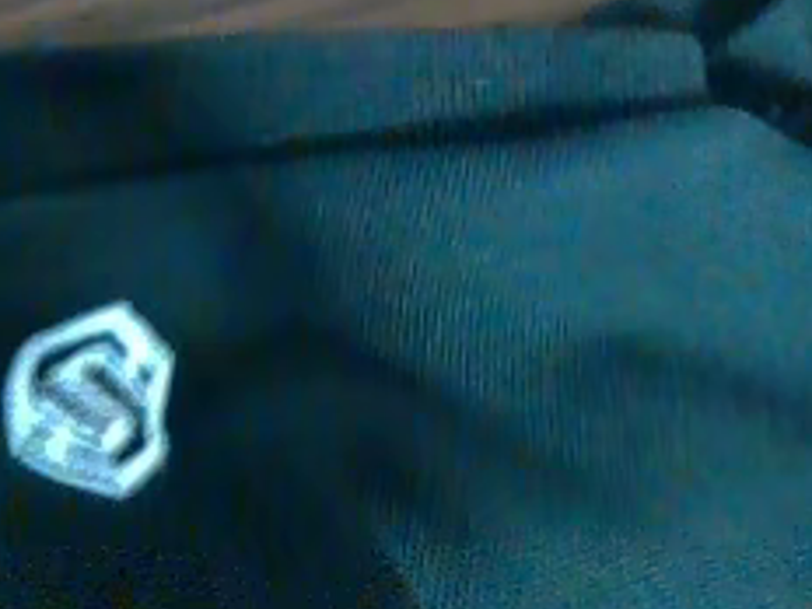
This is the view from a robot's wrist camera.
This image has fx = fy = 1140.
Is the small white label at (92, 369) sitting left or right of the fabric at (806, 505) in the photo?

Left.

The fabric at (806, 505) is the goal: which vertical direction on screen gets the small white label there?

Down.

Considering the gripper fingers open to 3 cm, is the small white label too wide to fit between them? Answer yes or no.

No.

